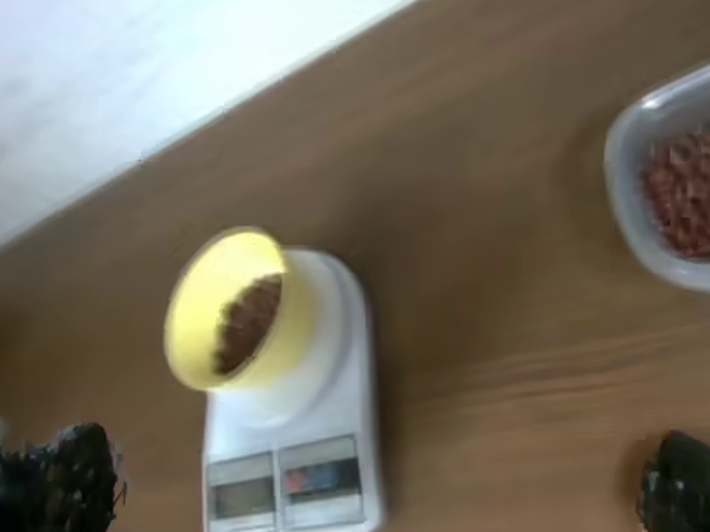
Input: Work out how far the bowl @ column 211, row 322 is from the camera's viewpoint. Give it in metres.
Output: In this image, the depth of the bowl @ column 211, row 322 is roughly 0.463 m.
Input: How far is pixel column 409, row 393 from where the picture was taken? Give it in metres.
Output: Pixel column 409, row 393 is at a depth of 0.397 m.
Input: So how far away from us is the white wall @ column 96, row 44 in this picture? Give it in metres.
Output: From the viewpoint of this photo, the white wall @ column 96, row 44 is 0.613 m away.
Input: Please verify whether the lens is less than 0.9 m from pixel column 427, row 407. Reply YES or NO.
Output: YES
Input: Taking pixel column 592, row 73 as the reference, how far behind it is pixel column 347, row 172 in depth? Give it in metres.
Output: Compared with pixel column 592, row 73, pixel column 347, row 172 is farther from the lens by 0.116 m.
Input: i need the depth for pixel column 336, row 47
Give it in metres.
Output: The camera is separated from pixel column 336, row 47 by 0.614 m.
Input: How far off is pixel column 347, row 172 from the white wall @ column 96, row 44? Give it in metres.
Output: The white wall @ column 96, row 44 and pixel column 347, row 172 sit about 0.323 m from each other.
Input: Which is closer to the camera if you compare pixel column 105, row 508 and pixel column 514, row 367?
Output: From the camera's viewpoint, the closer of pixel column 105, row 508 and pixel column 514, row 367 is pixel column 105, row 508.
